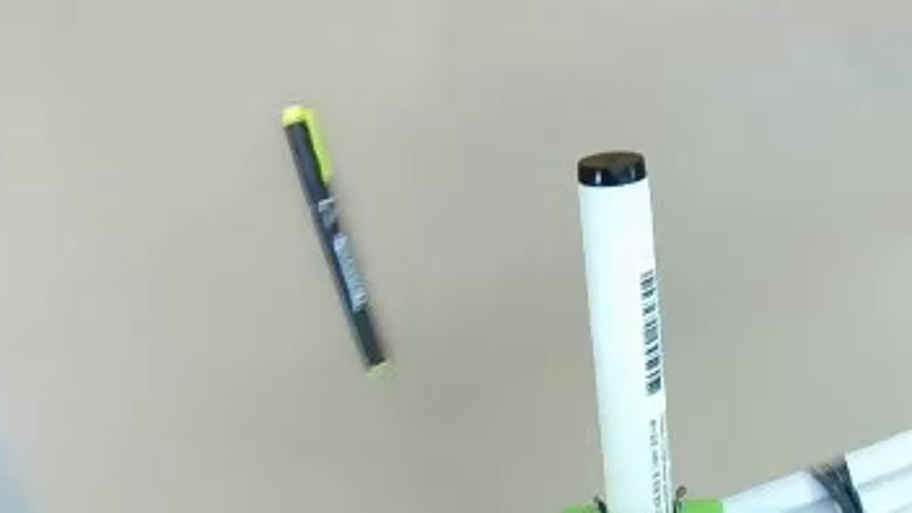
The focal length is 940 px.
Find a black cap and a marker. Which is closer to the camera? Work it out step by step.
Black cap: pixel (625, 172), depth ≈ 11.9 cm
Marker: pixel (299, 120), depth ≈ 42.6 cm
Depths: 11.9 < 42.6
Closer: black cap
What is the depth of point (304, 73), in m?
0.427
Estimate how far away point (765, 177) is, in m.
0.443
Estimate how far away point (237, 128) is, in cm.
43.2
